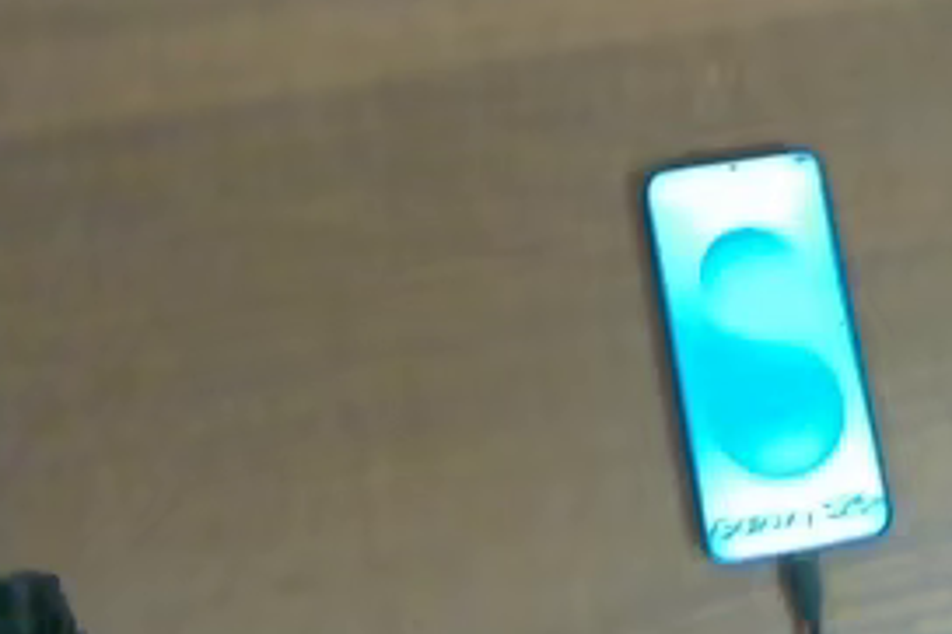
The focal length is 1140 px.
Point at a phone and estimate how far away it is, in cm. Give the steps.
Location: (764, 348)
Endpoints: (731, 159), (801, 549)
Size in pixels = √((801 − 731)² + (549 − 159)²) = 396 px
Real size ≈ 15.9 cm
Depth = focal length × real size / size in pixels = 1140 × 15.9 / 396 = 45.8 cm
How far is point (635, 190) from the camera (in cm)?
47.2
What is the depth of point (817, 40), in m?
0.50
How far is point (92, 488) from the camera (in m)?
0.42
